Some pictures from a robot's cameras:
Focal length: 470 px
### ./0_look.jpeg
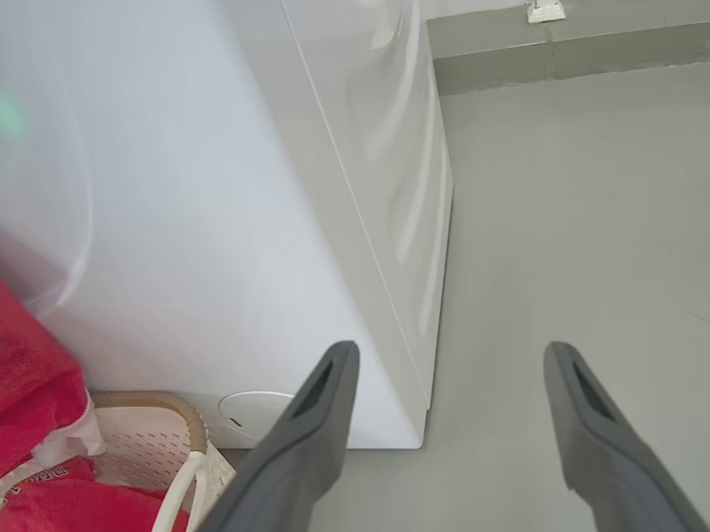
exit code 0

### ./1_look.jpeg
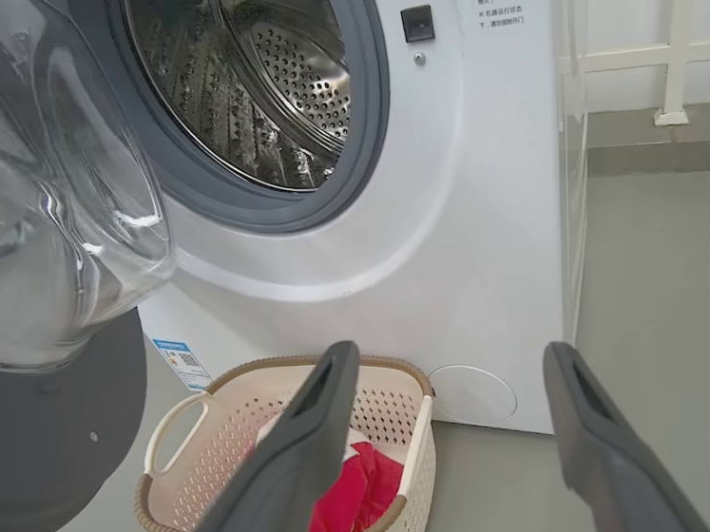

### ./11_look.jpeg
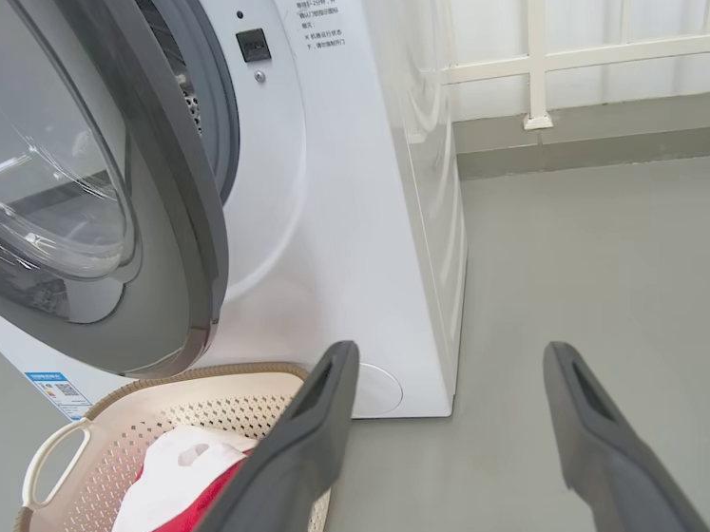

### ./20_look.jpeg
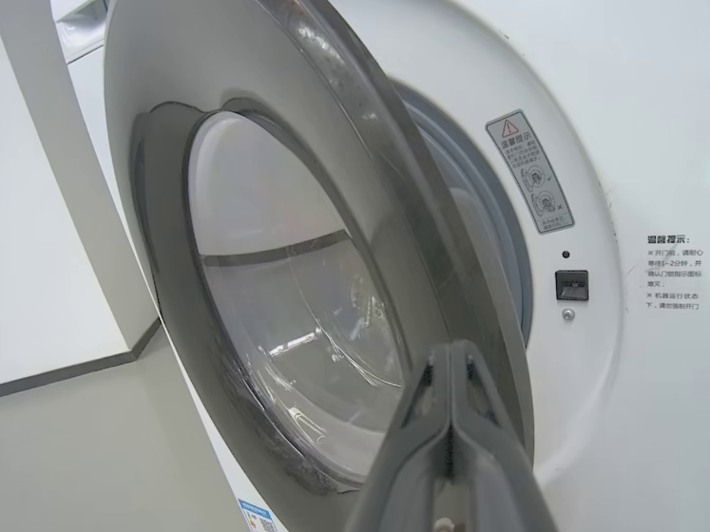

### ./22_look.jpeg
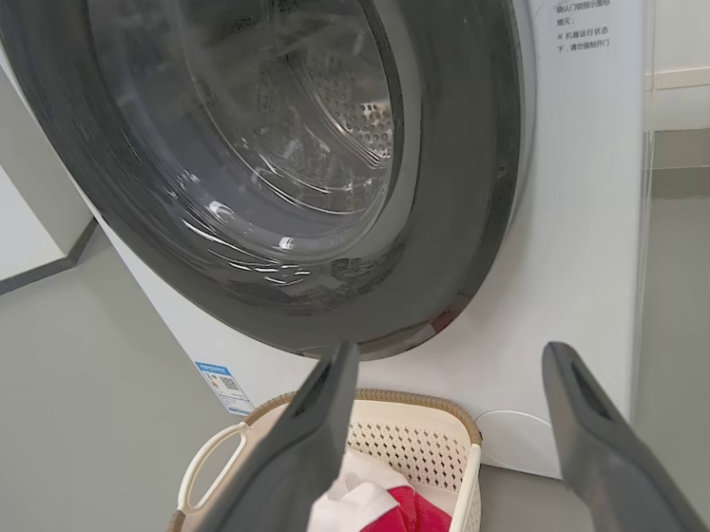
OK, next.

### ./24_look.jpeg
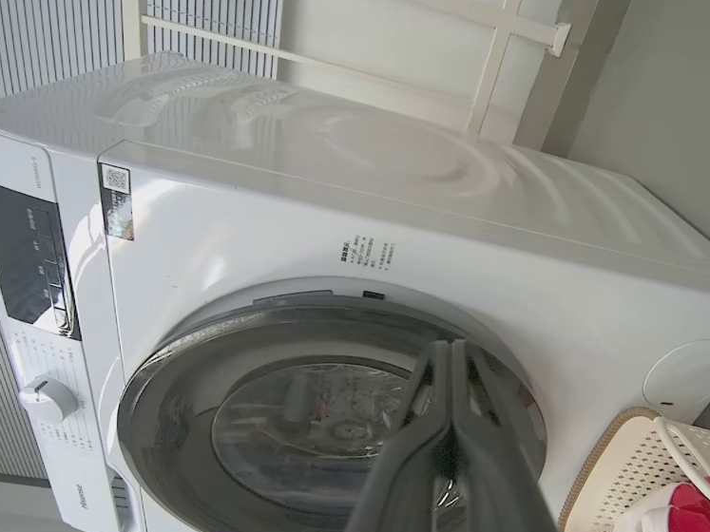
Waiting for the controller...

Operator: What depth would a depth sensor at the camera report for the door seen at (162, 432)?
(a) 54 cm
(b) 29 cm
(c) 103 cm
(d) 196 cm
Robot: (a) 54 cm
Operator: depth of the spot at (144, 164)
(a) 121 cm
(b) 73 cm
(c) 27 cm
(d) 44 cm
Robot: (d) 44 cm
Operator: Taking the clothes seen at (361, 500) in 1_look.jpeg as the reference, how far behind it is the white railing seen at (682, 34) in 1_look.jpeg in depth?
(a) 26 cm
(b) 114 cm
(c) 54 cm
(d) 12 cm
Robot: (c) 54 cm
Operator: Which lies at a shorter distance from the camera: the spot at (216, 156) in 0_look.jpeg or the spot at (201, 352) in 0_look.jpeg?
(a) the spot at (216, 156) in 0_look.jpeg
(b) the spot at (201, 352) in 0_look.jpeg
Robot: (a) the spot at (216, 156) in 0_look.jpeg
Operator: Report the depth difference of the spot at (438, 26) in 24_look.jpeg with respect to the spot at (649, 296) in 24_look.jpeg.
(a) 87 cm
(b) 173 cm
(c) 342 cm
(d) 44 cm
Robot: (a) 87 cm
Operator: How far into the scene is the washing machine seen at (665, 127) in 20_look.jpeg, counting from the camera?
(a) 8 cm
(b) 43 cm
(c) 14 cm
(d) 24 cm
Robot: (d) 24 cm
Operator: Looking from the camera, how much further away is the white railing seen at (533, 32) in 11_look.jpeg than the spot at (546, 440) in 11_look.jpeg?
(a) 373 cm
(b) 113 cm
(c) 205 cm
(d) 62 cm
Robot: (d) 62 cm
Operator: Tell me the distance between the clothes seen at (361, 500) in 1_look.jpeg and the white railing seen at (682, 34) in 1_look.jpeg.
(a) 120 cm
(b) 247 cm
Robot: (a) 120 cm
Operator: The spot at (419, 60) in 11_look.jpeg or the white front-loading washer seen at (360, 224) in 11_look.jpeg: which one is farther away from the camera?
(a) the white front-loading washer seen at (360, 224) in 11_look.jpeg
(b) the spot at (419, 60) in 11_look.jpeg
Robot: (b) the spot at (419, 60) in 11_look.jpeg
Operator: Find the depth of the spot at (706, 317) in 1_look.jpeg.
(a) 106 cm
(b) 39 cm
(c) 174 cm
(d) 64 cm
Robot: (d) 64 cm
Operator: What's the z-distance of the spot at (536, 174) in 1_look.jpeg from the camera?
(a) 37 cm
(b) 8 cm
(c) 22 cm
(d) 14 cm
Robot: (a) 37 cm
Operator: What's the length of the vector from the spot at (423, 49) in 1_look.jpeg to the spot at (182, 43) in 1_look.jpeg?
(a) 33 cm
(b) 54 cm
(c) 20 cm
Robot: (b) 54 cm
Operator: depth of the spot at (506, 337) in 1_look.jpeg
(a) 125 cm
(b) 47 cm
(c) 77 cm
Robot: (b) 47 cm
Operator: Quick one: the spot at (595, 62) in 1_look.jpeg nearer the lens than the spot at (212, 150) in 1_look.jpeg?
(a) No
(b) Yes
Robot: (a) No
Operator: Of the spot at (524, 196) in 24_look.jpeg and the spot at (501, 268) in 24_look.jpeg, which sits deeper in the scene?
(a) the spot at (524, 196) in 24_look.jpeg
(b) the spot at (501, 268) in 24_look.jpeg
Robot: (a) the spot at (524, 196) in 24_look.jpeg
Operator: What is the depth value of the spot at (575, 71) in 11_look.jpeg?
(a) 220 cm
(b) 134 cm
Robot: (b) 134 cm
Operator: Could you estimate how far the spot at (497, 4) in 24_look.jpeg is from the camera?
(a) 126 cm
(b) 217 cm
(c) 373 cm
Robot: (a) 126 cm
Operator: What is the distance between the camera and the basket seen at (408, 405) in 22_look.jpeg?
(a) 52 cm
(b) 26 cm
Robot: (a) 52 cm
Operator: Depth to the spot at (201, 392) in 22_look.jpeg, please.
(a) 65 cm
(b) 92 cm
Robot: (b) 92 cm
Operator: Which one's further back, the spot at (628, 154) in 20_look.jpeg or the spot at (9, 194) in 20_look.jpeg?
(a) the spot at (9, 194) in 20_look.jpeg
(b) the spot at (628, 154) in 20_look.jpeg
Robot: (a) the spot at (9, 194) in 20_look.jpeg
